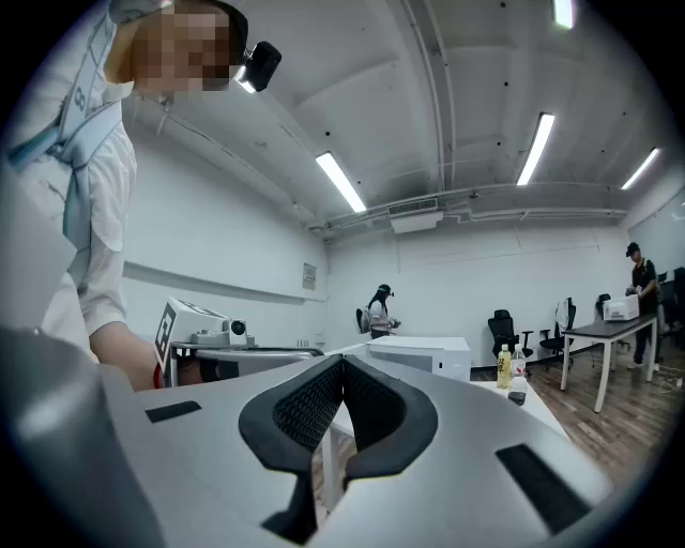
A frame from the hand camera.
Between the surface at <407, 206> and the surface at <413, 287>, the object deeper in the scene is the surface at <413, 287>.
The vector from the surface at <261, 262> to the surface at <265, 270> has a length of 0.14 m.
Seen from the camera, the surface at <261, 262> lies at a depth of 2.40 m.
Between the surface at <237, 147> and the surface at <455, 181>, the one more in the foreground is the surface at <237, 147>.
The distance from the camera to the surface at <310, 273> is 3.42 m.
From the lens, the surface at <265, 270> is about 2.47 m away.
